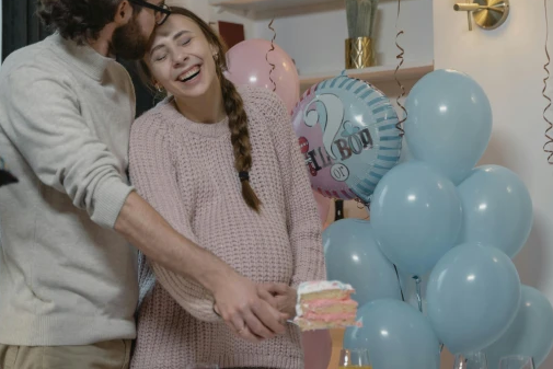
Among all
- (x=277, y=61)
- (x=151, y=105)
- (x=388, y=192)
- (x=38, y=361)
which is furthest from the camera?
(x=151, y=105)

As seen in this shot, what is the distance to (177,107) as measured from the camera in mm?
2199

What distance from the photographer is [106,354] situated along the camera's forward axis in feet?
6.31

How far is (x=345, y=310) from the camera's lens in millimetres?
1866

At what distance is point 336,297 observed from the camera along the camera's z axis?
186 cm

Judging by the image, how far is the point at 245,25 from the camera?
4506mm

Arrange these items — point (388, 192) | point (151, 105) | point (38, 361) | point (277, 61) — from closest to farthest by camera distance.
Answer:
point (38, 361)
point (388, 192)
point (277, 61)
point (151, 105)

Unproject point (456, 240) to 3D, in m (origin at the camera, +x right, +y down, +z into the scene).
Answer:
(0.53, 0.16, 2.84)

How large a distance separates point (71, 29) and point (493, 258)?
134cm

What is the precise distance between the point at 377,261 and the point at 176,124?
1.02 meters

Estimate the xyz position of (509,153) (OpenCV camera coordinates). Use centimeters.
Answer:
(82, -11, 341)

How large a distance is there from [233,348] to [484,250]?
0.97 metres

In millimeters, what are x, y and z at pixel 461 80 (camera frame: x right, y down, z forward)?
(553, -311, 2901)

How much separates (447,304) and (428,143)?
49cm

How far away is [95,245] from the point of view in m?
1.93

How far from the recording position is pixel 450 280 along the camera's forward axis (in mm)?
2687

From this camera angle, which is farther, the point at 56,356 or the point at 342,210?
the point at 342,210

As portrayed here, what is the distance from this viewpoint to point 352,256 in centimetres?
293

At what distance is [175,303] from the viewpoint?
2.03 metres

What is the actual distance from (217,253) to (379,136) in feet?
3.56

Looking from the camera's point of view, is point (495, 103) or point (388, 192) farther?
point (495, 103)

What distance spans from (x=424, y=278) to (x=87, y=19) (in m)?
1.52
